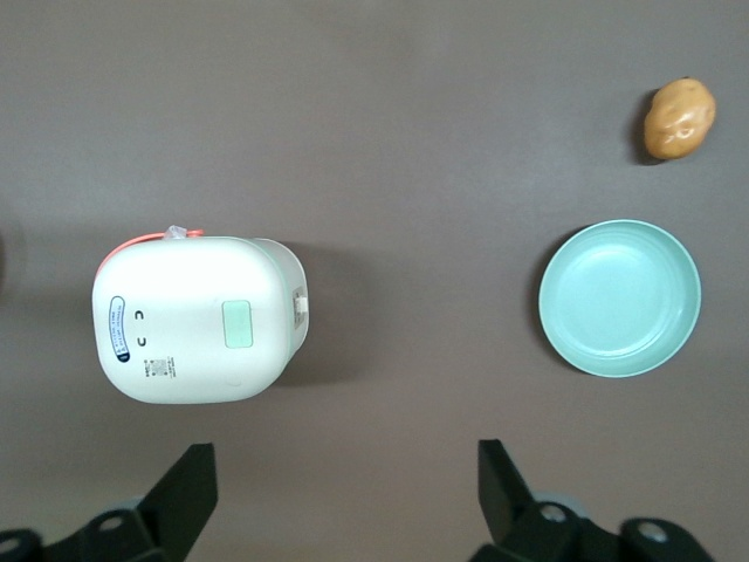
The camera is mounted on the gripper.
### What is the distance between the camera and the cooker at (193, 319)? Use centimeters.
41.7 cm

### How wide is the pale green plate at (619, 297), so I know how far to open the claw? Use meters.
0.199 m

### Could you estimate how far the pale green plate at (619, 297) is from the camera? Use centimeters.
57.3 cm

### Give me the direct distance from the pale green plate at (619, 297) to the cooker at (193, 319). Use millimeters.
504 mm

